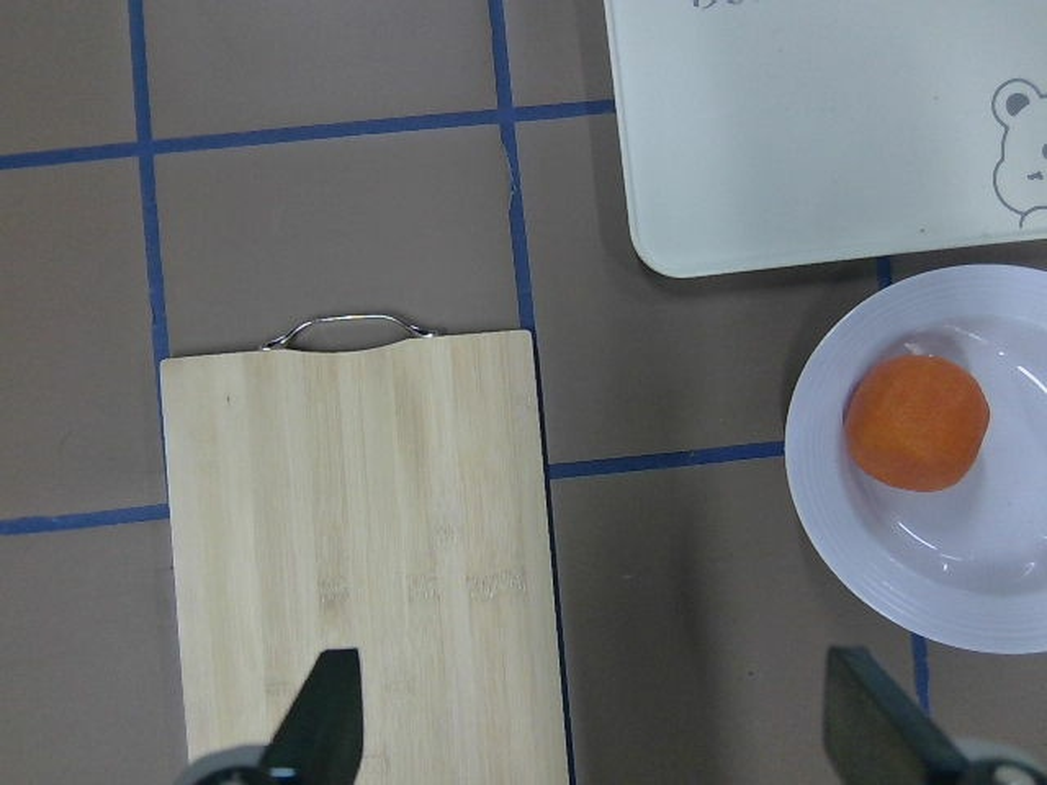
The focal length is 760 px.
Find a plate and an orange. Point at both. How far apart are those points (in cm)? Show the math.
Plate: pixel (951, 563), depth ≈ 50.6 cm
Orange: pixel (918, 412), depth ≈ 46.1 cm
Difference in the image plane ≈ 11.1 cm
Depth difference = 50.6 − 46.1 = 4.5 cm
Straight-line distance = √(difference in the image plane² + depth difference²) = √(11.1² + 4.5²) = 12.0 cm
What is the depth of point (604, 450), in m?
0.507
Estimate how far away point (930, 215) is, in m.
0.514
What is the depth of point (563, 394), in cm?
50.7
